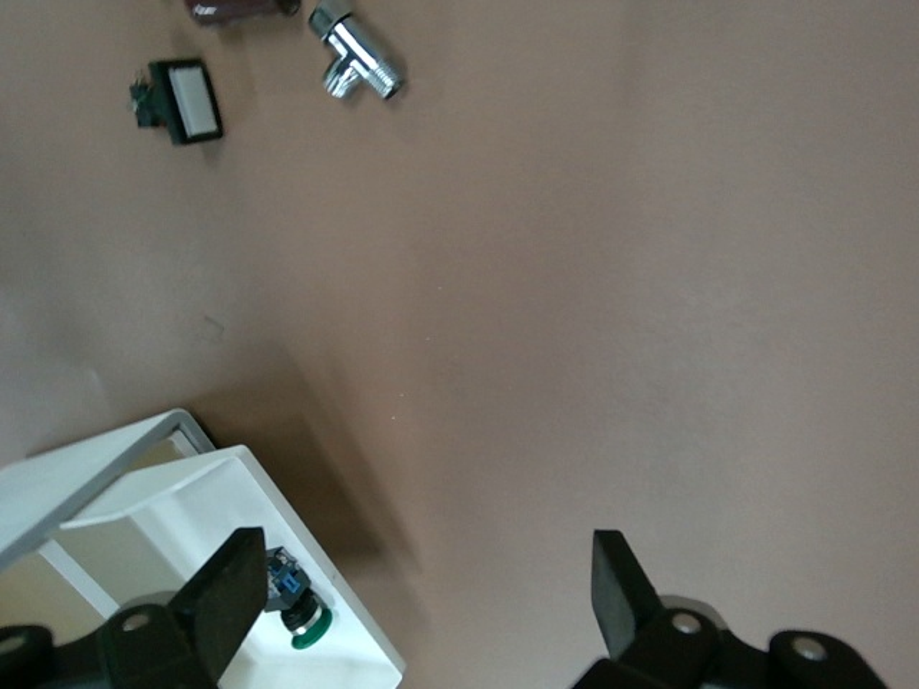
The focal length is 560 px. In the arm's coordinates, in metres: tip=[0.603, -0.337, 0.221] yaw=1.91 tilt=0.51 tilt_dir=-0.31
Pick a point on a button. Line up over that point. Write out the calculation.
Button: at (295, 605)
Going straight down, the gripper lands at: (560, 287)
Offset right in the image ≈ -0.181 m
Offset up in the image ≈ -0.254 m
Image right, in the arm's axes = (cos(yaw), sin(yaw)) = (cos(1.91), sin(1.91)) = (-0.333, 0.943)
Image up, in the arm's axes = (-sin(yaw), cos(yaw)) = (-0.943, -0.333)
Move = offset right * image right + offset up * image up = -0.181 * (-0.333, 0.943) + (-0.254) * (-0.943, -0.333) = (0.300, -0.086) m
Target = tip + move = (0.603, -0.337) + (0.300, -0.086) = (0.903, -0.423) m
Length of the move = sqrt(0.300^2 + (-0.086)^2) = 0.312 m
Lined up already (within 0.02 m)? 0.312 >= 0.02, so no
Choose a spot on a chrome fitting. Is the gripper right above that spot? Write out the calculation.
Chrome fitting: at (356, 59)
Going straight down, the gripper lands at: (560, 287)
Offset right in the image ≈ -0.120 m
Offset up in the image ≈ 0.131 m
Image right, in the arm's axes = (cos(yaw), sin(yaw)) = (cos(1.91), sin(1.91)) = (-0.333, 0.943)
Image up, in the arm's axes = (-sin(yaw), cos(yaw)) = (-0.943, -0.333)
Move = offset right * image right + offset up * image up = -0.120 * (-0.333, 0.943) + 0.131 * (-0.943, -0.333) = (-0.084, -0.157) m
Target = tip + move = (0.603, -0.337) + (-0.084, -0.157) = (0.519, -0.494) m
Length of the move = sqrt((-0.084)^2 + (-0.157)^2) = 0.178 m
Lined up (within 0.02 m)? 0.178 >= 0.02, so no
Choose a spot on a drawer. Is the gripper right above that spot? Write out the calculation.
Drawer: at (174, 518)
Going straight down, the gripper lands at: (560, 287)
Offset right in the image ≈ -0.311 m
Offset up in the image ≈ -0.220 m
Image right, in the arm's axes = (cos(yaw), sin(yaw)) = (cos(1.91), sin(1.91)) = (-0.333, 0.943)
Image up, in the arm's axes = (-sin(yaw), cos(yaw)) = (-0.943, -0.333)
Move = offset right * image right + offset up * image up = -0.311 * (-0.333, 0.943) + (-0.220) * (-0.943, -0.333) = (0.311, -0.220) m
Target = tip + move = (0.603, -0.337) + (0.311, -0.220) = (0.914, -0.557) m
Length of the move = sqrt(0.311^2 + (-0.220)^2) = 0.381 m
Lined up (within 0.02 m)? 0.381 >= 0.02, so no
